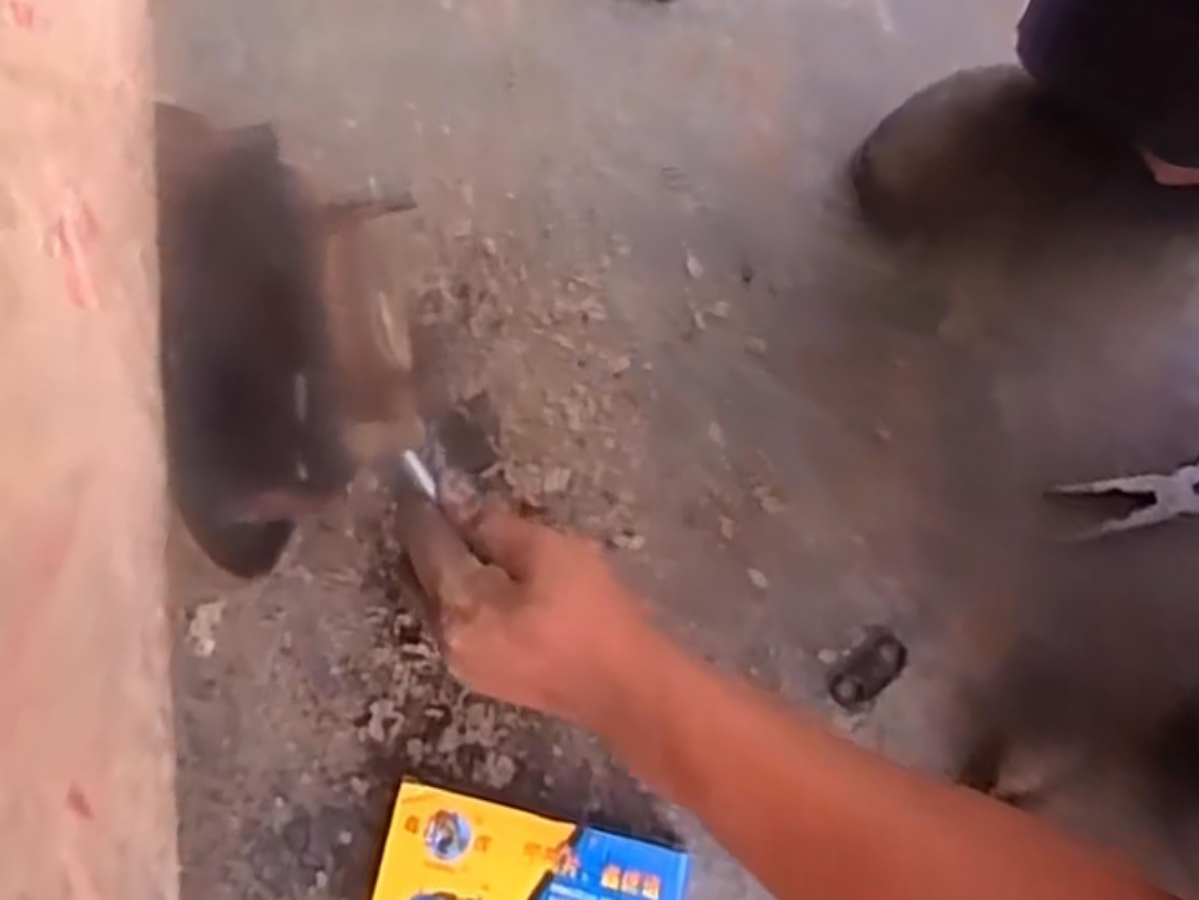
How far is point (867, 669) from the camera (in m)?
0.617
